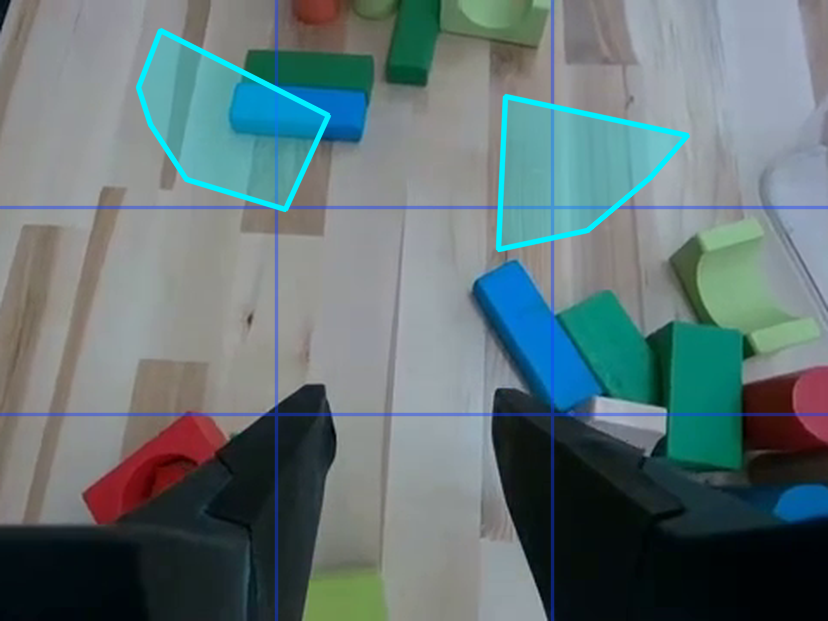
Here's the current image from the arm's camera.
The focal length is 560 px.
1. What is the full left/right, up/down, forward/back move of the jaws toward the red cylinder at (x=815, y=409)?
Right 15.5cm, down 4.7cm and forward 8.0cm.
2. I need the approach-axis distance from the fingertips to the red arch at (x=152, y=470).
11.5cm.
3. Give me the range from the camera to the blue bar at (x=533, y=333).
26.4cm.
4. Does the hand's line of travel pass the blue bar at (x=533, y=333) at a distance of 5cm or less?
No.
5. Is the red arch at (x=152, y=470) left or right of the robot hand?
Left.
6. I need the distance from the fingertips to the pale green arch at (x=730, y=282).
22.8cm.
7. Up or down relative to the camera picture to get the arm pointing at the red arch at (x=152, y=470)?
Down.
